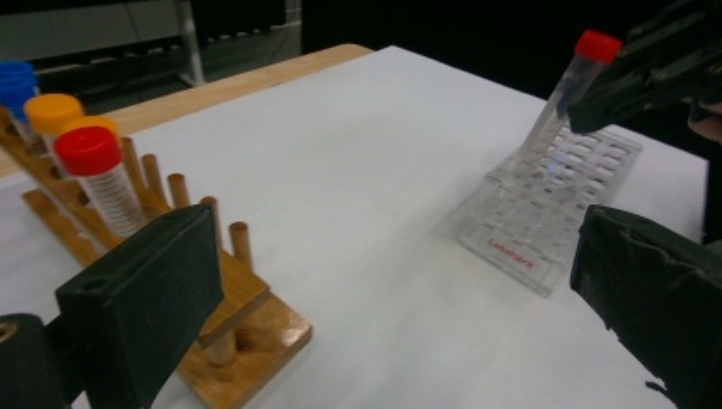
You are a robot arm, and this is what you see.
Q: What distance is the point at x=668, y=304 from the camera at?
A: About 0.065 m.
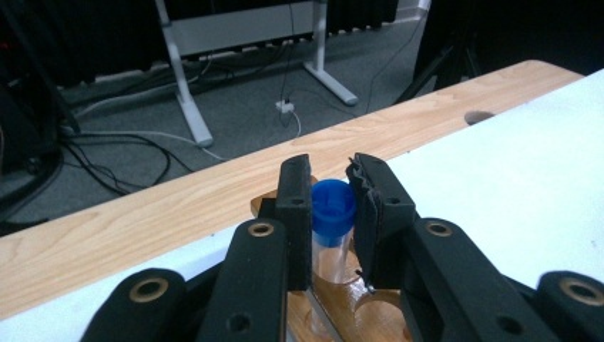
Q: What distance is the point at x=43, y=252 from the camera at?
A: About 0.243 m.
